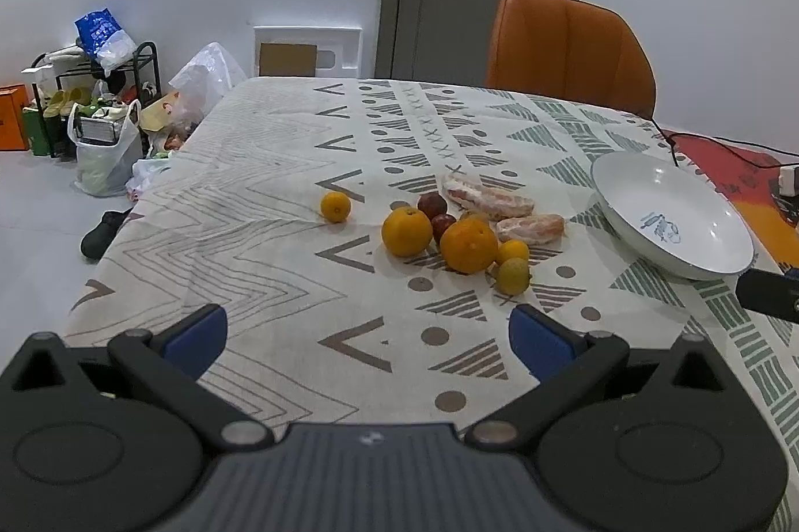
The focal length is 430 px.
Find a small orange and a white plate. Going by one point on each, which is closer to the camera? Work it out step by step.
Small orange: at (468, 246), depth ≈ 30.1 cm
White plate: at (663, 212), depth ≈ 40.0 cm
Compare the depths: 30.1 < 40.0
Answer: small orange
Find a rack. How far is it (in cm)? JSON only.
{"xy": [142, 59], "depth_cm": 160.5}
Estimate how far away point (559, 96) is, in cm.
91.1
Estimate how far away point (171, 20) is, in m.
1.61
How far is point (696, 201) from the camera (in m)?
0.40
